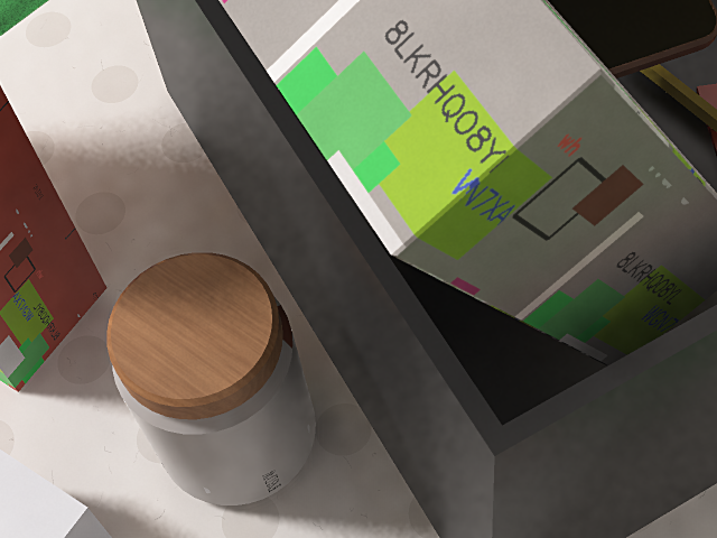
Comparing the surface at (576, 522) with the surface at (541, 409), the nearer to the camera is the surface at (541, 409).
The estimated depth of the jar @ (213, 377) from the camera is 43 cm.
Out of the surface at (549, 508) and the surface at (270, 40), the one further from the camera is the surface at (549, 508).
The distance between the lens and the surface at (393, 272) is 37 cm.
